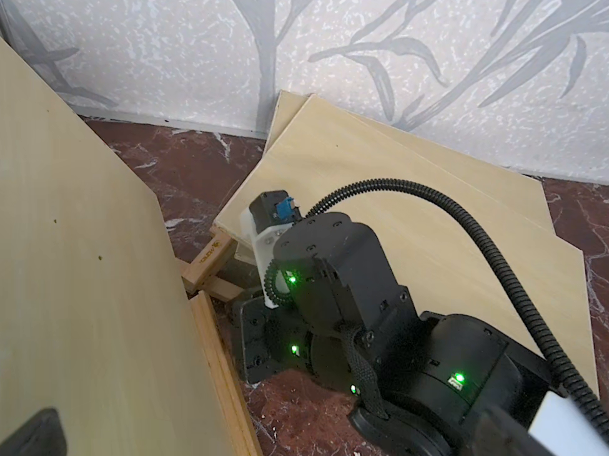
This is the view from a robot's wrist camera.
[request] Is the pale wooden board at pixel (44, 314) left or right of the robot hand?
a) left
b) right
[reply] a
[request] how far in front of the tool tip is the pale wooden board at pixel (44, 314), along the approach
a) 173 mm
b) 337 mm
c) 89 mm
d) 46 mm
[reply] c
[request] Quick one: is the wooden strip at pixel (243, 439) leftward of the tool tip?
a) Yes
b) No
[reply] a
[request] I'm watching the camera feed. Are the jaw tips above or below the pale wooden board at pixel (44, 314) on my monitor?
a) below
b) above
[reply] a
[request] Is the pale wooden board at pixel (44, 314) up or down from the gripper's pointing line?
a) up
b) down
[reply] b
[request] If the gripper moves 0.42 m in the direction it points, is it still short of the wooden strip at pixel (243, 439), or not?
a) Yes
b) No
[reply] b
